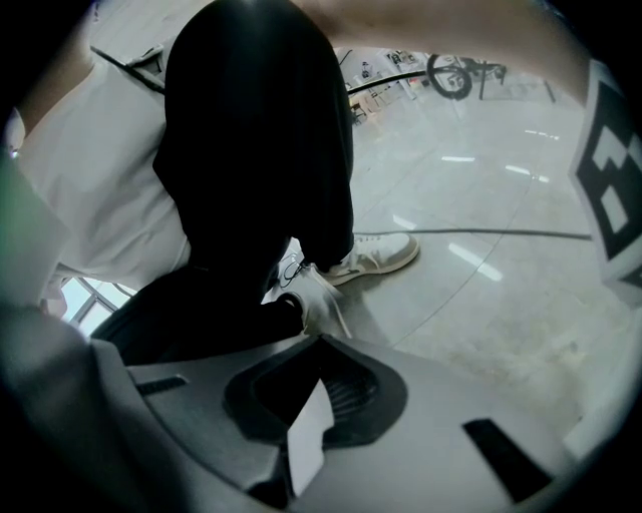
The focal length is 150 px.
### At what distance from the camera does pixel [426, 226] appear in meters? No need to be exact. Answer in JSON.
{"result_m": 0.32}

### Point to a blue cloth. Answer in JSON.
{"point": null}

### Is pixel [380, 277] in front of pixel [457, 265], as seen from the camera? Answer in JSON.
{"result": false}

